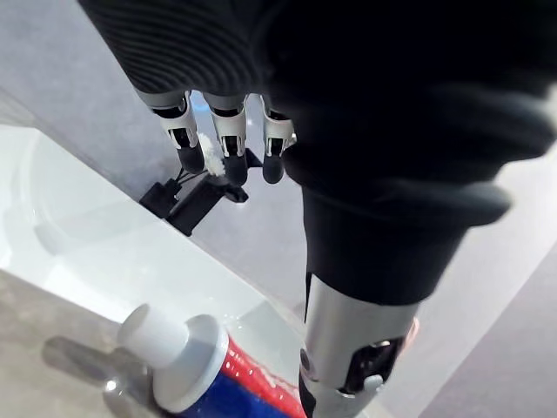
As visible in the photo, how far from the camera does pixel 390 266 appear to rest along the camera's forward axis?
0.065 metres

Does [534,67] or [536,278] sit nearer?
[534,67]

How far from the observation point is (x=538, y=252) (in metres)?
0.811

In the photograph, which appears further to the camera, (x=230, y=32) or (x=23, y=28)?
(x=23, y=28)

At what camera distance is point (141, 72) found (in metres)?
0.080

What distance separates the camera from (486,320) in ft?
3.149

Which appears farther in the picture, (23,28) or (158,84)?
(23,28)

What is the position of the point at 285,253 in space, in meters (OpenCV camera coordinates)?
(0.000, 0.096, 0.680)

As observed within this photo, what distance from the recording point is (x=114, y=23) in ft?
0.215

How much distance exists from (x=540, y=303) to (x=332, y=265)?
1.126 m

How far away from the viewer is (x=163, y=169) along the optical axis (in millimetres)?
525

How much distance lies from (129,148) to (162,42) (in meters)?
0.502

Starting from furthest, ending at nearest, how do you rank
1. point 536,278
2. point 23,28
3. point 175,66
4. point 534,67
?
point 536,278, point 23,28, point 175,66, point 534,67

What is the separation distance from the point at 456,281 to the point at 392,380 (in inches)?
14.15

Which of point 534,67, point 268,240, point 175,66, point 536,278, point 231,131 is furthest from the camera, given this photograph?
point 536,278

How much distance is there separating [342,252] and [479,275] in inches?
41.10

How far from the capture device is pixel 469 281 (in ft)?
2.828

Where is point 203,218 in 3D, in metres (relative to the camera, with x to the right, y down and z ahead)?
(-0.169, 0.003, 0.537)

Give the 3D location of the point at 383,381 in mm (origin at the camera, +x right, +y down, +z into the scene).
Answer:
(38, 65, 103)

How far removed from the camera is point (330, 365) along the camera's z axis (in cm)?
9.6

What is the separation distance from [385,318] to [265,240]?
57.8 centimetres

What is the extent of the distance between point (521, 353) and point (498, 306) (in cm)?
16.9

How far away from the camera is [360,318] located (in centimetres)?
7.7
